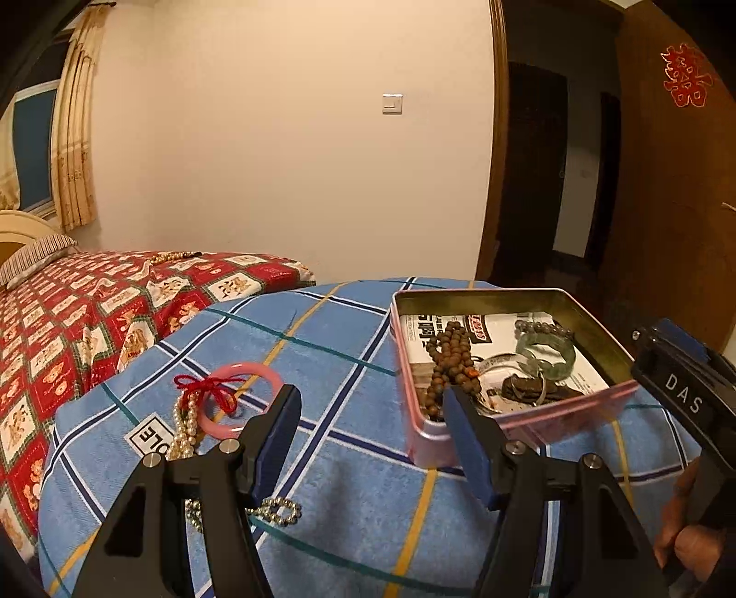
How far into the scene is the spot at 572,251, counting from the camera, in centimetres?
246.6

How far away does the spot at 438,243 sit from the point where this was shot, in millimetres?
1256

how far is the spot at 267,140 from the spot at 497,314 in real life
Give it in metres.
1.380

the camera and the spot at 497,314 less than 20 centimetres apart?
No

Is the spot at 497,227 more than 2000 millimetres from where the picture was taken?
No

